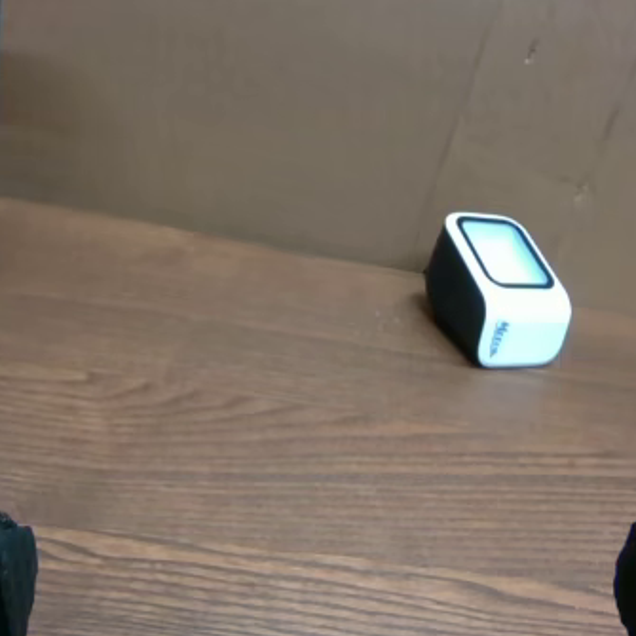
**can u tell if the scanner located at <498, 289> is left or right of gripper
A. left B. right**
B

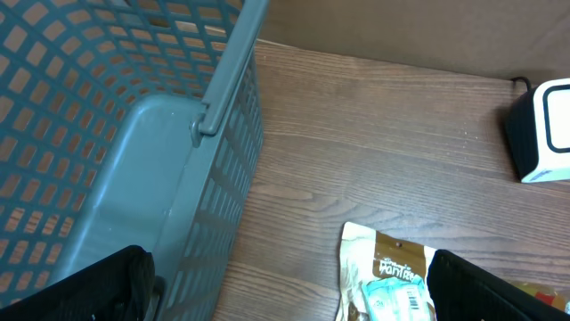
**can u tell if the basket located at <223, 98> is left or right of gripper
A. left B. right**
A

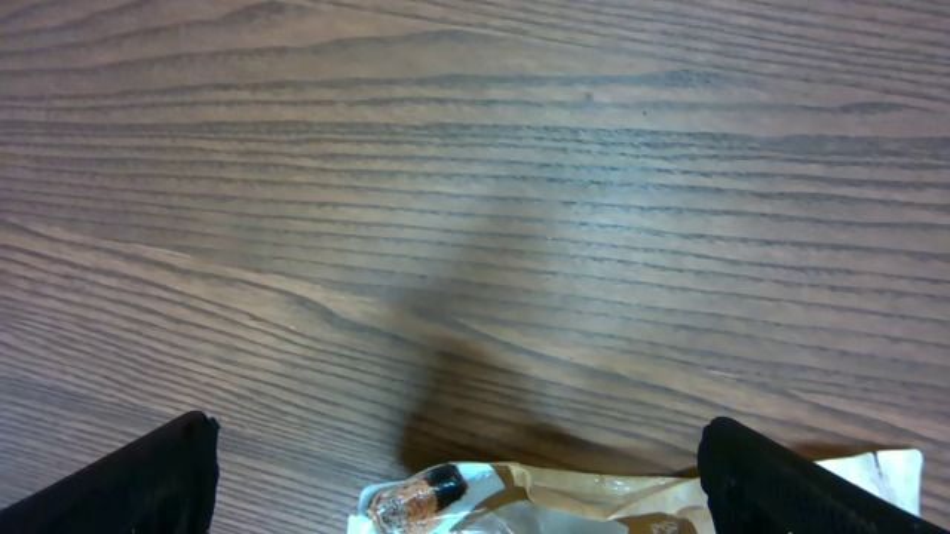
**can u tell if the pouch located at <624, 497> is left or right of gripper
A. right B. left**
A

